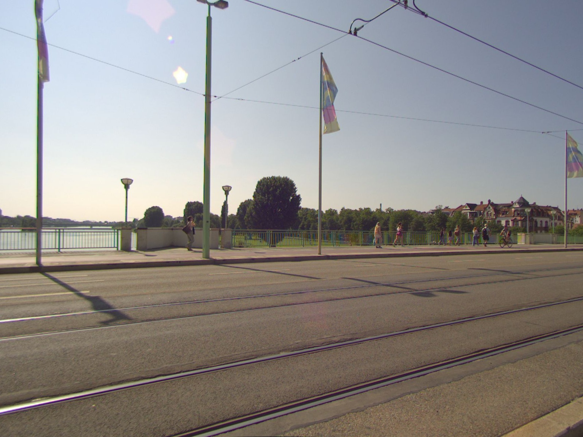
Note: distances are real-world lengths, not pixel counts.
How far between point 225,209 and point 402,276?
1298 centimetres

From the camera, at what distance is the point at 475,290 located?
25.7 feet

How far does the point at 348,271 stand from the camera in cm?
1148

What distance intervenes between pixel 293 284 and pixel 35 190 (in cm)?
985

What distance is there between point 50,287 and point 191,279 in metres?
3.18

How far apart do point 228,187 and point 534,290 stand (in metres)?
15.9

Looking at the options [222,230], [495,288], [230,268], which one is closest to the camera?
[495,288]

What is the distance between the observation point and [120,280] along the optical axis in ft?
30.5

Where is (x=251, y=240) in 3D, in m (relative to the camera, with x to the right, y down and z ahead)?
(-2.38, 1.30, 21.49)

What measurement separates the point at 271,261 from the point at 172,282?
238 inches

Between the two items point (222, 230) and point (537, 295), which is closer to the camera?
point (537, 295)

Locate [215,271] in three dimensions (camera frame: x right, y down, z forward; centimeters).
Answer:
(-239, 162, 1121)

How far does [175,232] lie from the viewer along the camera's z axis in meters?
20.5

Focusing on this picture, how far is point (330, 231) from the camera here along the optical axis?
24697mm

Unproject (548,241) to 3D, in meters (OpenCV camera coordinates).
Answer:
(24.86, 2.17, 35.73)

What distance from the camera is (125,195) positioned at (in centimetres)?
1776

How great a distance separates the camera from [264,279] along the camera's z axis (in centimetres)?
966

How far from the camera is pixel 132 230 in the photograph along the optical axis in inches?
712

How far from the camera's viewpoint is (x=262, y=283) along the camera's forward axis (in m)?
8.18

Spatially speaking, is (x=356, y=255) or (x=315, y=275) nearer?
(x=315, y=275)

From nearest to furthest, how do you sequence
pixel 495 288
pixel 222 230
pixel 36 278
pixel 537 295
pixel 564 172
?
pixel 537 295
pixel 495 288
pixel 36 278
pixel 222 230
pixel 564 172

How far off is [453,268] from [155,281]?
30.1 ft

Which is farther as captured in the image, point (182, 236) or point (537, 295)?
point (182, 236)
